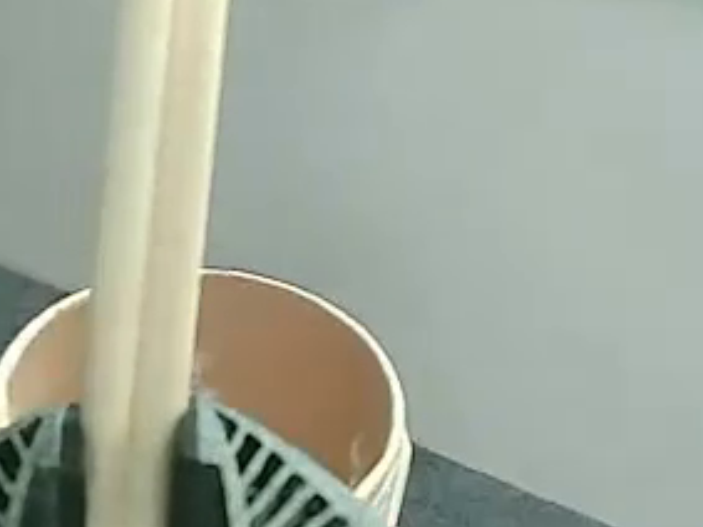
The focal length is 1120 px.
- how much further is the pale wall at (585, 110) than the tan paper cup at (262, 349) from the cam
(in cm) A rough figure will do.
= 15
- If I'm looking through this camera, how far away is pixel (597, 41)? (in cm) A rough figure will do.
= 37
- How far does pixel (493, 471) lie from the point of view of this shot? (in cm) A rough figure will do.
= 46
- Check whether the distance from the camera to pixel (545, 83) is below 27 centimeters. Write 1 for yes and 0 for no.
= 0
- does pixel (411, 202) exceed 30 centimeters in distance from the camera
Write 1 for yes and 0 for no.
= 1
